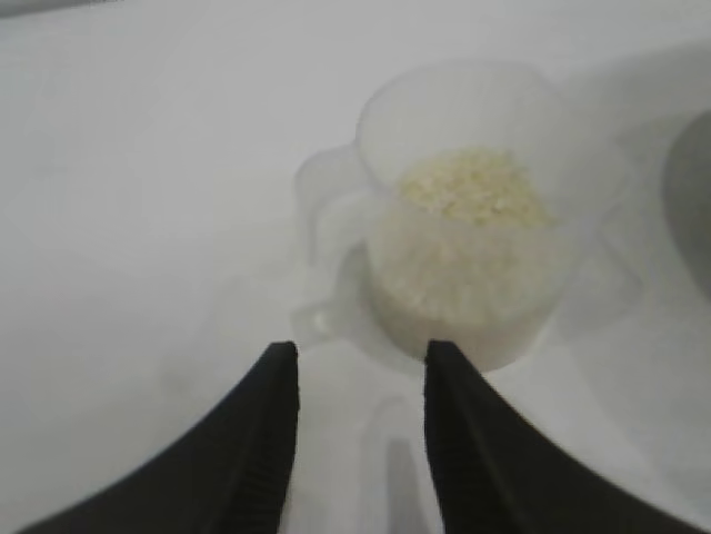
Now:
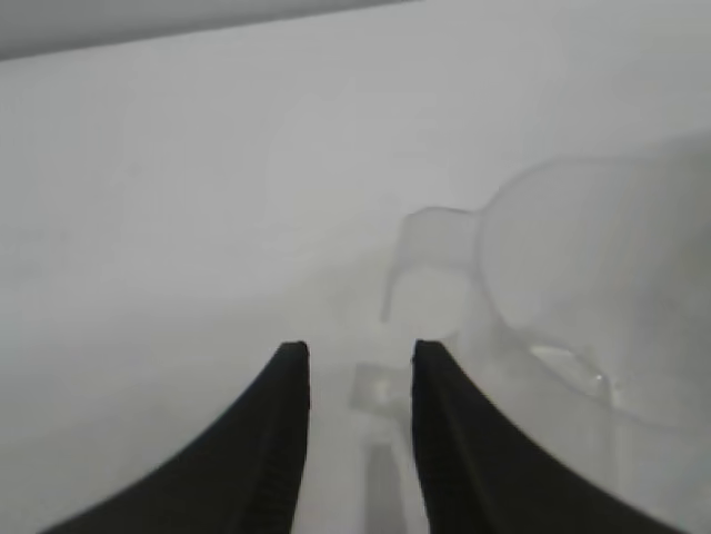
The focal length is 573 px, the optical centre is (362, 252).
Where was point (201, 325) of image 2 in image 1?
[185, 204]
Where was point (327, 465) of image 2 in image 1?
[287, 301]
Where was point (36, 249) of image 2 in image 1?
[43, 150]
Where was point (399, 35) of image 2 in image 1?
out of view
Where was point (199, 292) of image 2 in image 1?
[183, 179]
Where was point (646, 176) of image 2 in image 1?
[585, 76]
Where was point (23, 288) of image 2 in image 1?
[35, 180]
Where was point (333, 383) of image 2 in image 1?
[295, 244]
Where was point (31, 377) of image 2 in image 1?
[45, 244]
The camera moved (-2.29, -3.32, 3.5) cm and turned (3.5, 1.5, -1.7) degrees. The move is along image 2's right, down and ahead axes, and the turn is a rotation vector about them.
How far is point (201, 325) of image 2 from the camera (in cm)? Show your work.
In image 1: (185, 204)
Lens distortion: small
Without the rotation = (185, 204) rotated by (-3.5, -1.5, 1.7) degrees = (170, 233)
Shift in y = 233 − 325 = -92 px
Pixels from centre = 233 − 252 = -19 px
Depth = (focal length × move down − pixels from centre × move ahead) ÷ shift = (573 × (-3.32) − (-19) × 3.5) ÷ (-92) = (-1902.36 − (-66.5)) ÷ (-92) = -1835.86 ÷ (-92) = 20.0 cm
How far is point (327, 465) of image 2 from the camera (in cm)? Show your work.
In image 1: (287, 301)
Lens distortion: small
Without the rotation = (287, 301) rotated by (-3.5, -1.5, 1.7) degrees = (269, 334)
Shift in y = 334 − 465 = -131 px
Pixels from centre = 334 − 252 = 82 px
Depth = (focal length × move down − pixels from centre × move ahead) ÷ shift = (573 × (-3.32) − 82 × 3.5) ÷ (-131) = (-1902.36 − 287) ÷ (-131) = -2189.36 ÷ (-131) = 16.7 cm
